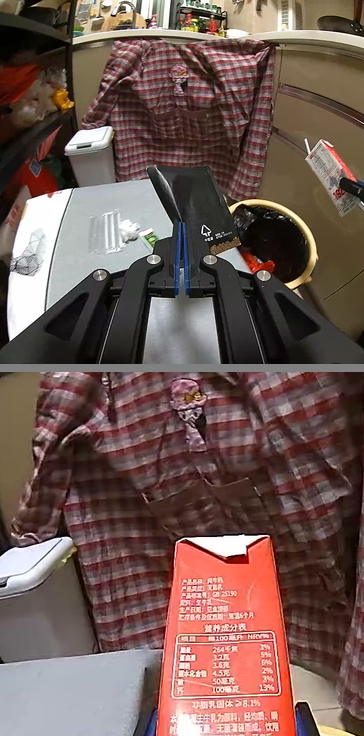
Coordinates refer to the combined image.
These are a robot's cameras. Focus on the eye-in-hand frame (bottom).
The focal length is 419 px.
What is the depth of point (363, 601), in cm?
58.8
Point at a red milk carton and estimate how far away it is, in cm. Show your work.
Location: (225, 688)
Edge pixels: (159, 702), (293, 695)
Span in the image = sqrt((293 - 159)**2 + (702 - 695)**2) = 134 px
Physical span ~ 3.6 cm
Distance from the camera = focal length * physical span / span in the image = 419 * 3.6 / 134 = 11.3 cm
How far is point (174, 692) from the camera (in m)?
0.112
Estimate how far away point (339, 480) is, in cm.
55.9
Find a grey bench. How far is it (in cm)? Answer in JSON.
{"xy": [49, 709], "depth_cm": 43.7}
